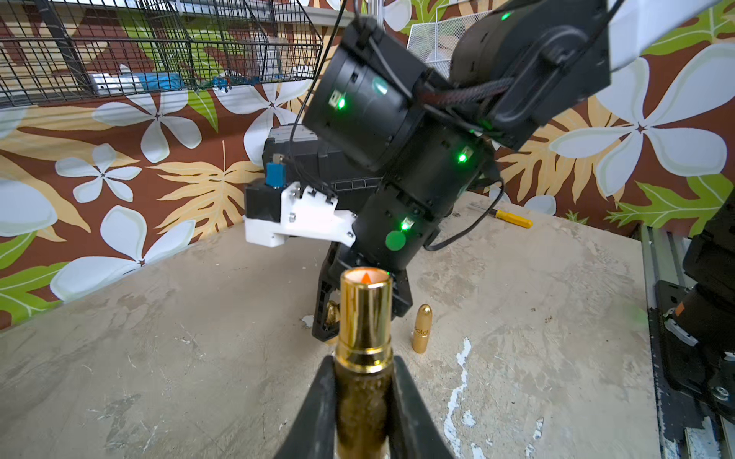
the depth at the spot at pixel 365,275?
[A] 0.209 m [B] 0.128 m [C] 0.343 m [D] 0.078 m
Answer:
D
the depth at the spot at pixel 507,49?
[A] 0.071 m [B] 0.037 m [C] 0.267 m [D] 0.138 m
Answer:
D
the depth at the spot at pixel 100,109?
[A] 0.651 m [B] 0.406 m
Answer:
B
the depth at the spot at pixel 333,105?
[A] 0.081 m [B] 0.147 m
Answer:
B
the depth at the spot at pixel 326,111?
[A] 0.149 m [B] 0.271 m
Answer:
A
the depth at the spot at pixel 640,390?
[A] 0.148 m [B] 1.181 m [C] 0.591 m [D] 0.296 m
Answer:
D
